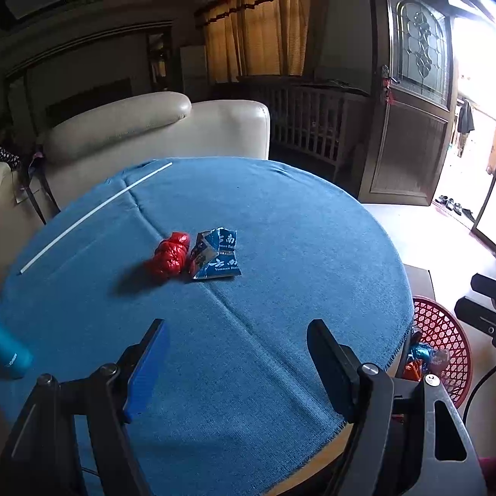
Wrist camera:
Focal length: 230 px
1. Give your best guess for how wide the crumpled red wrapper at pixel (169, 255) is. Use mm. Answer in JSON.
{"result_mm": 52}
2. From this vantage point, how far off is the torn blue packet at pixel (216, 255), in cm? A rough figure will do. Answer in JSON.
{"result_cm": 35}
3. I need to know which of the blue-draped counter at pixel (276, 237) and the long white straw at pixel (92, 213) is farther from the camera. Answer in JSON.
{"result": "long white straw"}
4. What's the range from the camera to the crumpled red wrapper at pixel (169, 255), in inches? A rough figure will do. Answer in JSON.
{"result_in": 13}
